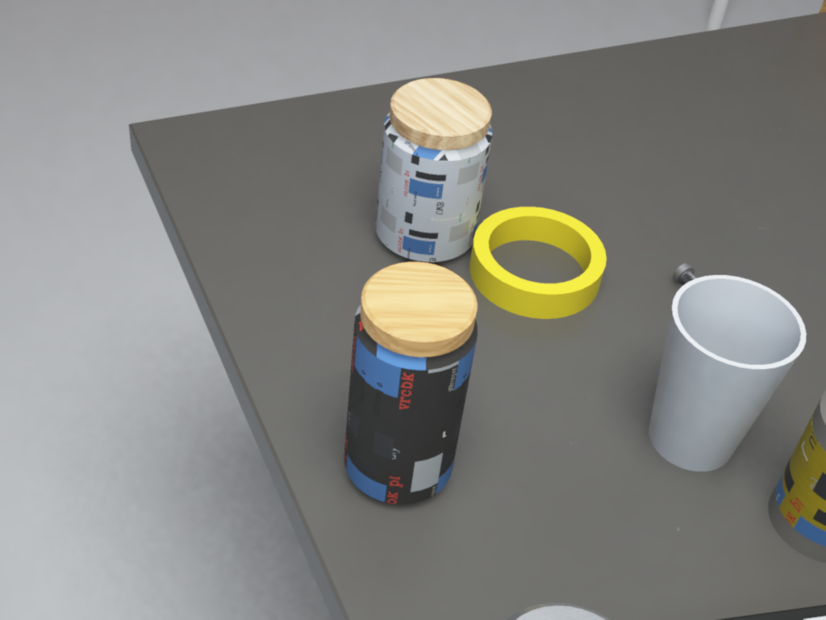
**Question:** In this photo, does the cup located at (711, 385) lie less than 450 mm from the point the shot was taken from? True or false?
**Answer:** false

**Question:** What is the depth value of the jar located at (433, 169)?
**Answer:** 764 mm

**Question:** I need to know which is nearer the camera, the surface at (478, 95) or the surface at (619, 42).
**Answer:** the surface at (478, 95)

